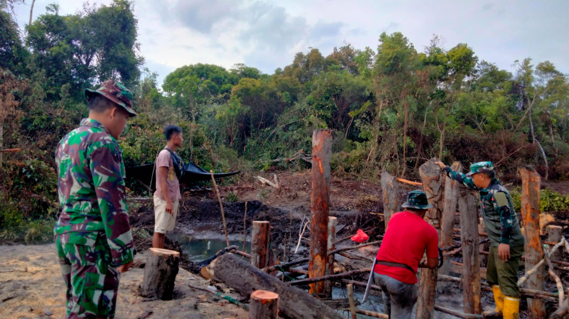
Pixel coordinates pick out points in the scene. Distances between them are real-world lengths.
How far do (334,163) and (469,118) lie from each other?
8777 millimetres

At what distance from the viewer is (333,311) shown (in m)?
3.40

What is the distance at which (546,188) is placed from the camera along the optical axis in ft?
35.4

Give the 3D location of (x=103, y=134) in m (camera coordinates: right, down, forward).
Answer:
(-1.09, -0.15, 2.12)

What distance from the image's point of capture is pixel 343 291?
5.40 metres

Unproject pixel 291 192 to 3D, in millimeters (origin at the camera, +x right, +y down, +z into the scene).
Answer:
(264, 1239, 13391)

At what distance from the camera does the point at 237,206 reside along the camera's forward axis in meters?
12.0

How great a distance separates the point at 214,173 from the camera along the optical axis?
11453 mm

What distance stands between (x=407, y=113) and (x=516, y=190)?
4962 millimetres

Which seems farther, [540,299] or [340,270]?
[340,270]

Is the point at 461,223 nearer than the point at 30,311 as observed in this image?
No

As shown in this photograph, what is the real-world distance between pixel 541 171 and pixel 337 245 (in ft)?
53.7

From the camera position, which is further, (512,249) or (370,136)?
(370,136)

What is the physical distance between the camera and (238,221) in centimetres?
1083

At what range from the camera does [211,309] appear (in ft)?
13.0

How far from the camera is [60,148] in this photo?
220cm

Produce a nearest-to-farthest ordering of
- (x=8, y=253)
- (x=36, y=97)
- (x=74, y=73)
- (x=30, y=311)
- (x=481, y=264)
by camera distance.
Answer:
(x=30, y=311) → (x=8, y=253) → (x=481, y=264) → (x=36, y=97) → (x=74, y=73)

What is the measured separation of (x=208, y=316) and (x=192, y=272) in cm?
226

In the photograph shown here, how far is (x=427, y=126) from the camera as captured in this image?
16.1 metres

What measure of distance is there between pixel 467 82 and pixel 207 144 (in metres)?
17.5

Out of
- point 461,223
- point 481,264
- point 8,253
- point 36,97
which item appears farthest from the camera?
point 36,97

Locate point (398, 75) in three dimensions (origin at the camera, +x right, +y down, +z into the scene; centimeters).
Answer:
(477, -354, 1476)

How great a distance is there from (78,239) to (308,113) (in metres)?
18.2
